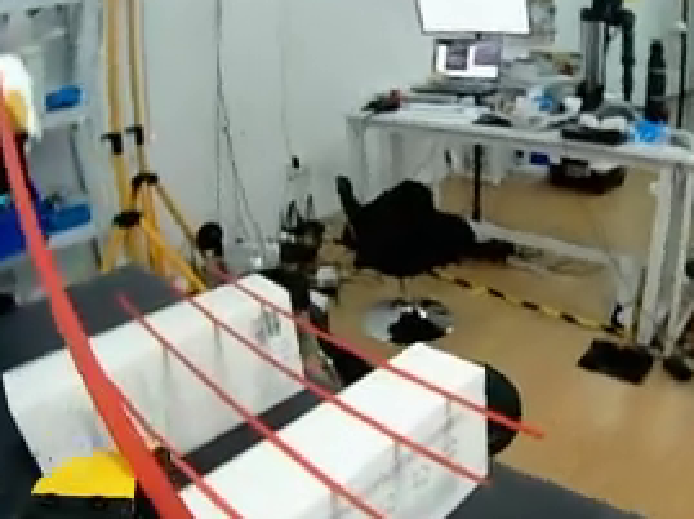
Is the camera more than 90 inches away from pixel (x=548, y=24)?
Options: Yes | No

Yes

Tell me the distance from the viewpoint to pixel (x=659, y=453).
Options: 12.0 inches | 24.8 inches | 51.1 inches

51.1 inches

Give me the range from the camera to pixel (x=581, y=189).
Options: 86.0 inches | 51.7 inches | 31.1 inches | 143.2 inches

143.2 inches

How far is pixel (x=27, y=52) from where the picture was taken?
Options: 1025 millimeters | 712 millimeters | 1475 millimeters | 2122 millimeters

1475 millimeters

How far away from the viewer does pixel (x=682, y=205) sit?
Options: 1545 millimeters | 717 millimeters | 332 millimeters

1545 millimeters

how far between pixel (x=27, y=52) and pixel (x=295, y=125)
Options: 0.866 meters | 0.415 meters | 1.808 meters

1.808 meters

